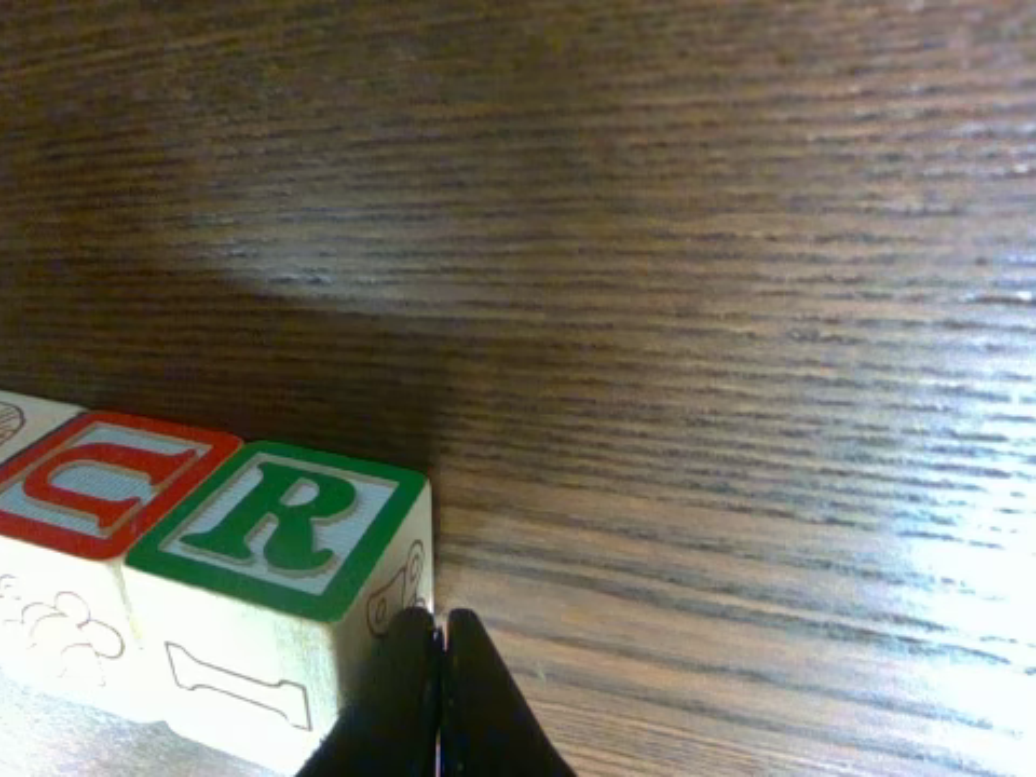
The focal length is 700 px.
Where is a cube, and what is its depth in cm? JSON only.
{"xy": [279, 568], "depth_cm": 8.2}
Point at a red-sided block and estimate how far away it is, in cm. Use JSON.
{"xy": [83, 493], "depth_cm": 9.5}
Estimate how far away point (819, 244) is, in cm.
6.9
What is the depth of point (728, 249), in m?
0.072
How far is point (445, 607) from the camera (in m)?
0.110
